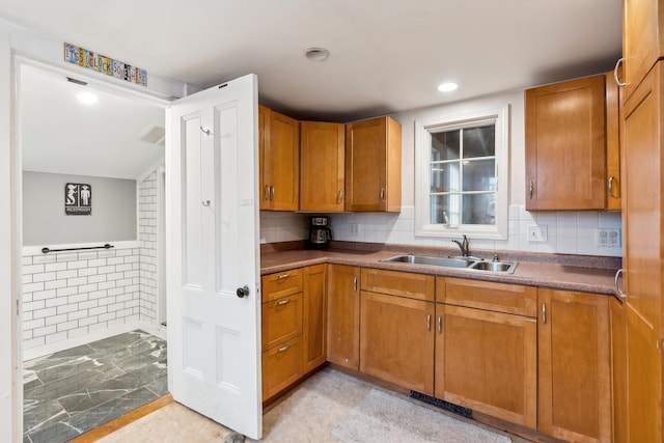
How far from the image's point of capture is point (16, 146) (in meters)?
1.49

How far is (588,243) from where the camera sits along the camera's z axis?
213 cm

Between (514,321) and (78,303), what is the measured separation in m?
3.93

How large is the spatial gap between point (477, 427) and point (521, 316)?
2.48 feet

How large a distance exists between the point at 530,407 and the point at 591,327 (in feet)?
1.85

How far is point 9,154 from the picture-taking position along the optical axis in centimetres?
146

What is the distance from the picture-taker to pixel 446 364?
2.01 metres

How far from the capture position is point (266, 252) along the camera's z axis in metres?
2.84

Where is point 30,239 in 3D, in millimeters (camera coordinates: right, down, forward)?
(-2934, 172, 3053)

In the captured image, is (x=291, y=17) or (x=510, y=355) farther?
(x=510, y=355)

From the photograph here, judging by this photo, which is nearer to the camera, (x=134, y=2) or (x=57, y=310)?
(x=134, y=2)

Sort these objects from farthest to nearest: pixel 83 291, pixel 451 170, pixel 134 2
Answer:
pixel 83 291 → pixel 451 170 → pixel 134 2

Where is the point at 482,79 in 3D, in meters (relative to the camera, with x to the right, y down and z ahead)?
(1.04, -0.98, 2.16)

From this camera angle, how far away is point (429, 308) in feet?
6.78

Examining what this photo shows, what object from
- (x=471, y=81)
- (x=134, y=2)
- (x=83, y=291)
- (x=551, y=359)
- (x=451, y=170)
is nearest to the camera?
(x=134, y=2)

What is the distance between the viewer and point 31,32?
1.52 meters

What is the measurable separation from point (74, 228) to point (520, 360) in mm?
4187

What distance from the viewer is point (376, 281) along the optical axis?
2295mm

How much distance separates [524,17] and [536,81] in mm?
881

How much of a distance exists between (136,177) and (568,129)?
13.7 ft

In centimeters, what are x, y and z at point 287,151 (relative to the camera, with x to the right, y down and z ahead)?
(-37, -59, 266)

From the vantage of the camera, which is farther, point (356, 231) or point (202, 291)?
point (356, 231)

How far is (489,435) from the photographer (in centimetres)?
185
